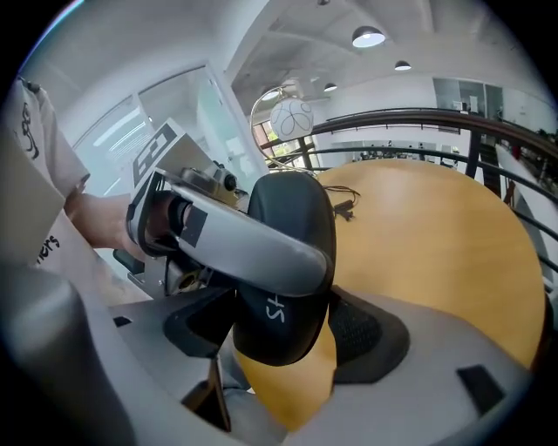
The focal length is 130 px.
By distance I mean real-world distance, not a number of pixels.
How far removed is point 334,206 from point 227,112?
6.032 ft

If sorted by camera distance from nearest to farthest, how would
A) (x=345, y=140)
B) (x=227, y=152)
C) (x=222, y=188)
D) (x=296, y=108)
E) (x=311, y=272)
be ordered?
(x=311, y=272)
(x=222, y=188)
(x=296, y=108)
(x=227, y=152)
(x=345, y=140)

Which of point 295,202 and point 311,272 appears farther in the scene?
point 295,202

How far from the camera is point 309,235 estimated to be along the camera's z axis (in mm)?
89

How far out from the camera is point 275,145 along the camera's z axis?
5.189 feet

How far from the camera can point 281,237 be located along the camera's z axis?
69mm

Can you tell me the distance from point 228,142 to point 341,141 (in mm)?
4955

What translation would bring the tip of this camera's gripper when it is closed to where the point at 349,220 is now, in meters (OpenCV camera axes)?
(0.204, -0.060, 0.246)

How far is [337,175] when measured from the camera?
59.3cm

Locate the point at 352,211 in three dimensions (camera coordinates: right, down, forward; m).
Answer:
(0.222, -0.036, 0.374)

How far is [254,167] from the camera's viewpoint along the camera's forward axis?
5.929 feet

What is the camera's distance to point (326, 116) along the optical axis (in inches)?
180.65

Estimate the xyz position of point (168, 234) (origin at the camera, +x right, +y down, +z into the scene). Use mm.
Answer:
(-102, 11, 99)

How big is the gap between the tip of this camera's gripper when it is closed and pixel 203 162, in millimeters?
135

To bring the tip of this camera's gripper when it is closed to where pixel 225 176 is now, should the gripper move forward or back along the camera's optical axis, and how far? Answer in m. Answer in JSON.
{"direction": "forward", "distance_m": 0.028}

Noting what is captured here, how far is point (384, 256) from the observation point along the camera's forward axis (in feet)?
0.768

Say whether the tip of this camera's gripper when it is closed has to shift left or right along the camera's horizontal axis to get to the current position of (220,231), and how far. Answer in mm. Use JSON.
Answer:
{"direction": "left", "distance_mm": 28}

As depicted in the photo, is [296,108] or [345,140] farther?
[345,140]

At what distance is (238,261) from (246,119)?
1.961 m

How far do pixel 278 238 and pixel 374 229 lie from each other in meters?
0.330

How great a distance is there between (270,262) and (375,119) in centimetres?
102.5

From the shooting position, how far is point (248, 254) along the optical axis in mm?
70

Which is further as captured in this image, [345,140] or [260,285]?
[345,140]

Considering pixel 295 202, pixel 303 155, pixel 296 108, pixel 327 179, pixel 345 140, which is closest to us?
pixel 295 202

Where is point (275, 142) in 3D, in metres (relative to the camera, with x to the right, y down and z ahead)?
(-0.066, -1.023, 1.516)

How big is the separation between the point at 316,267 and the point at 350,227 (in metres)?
0.316

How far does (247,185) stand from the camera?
2565mm
